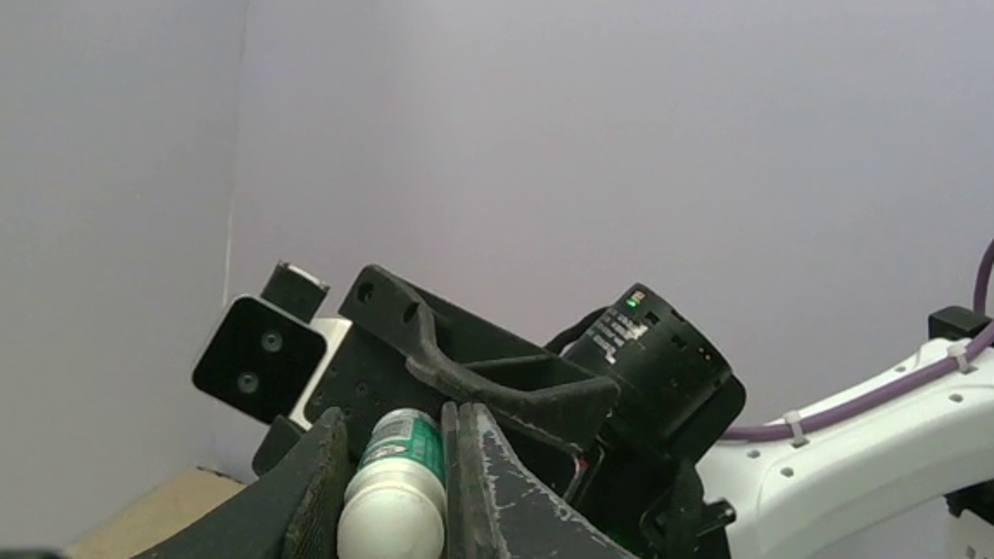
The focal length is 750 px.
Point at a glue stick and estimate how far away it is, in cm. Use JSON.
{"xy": [391, 526], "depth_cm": 11.1}
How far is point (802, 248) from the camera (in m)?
0.71
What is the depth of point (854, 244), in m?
0.69
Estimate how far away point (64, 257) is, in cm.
68.7
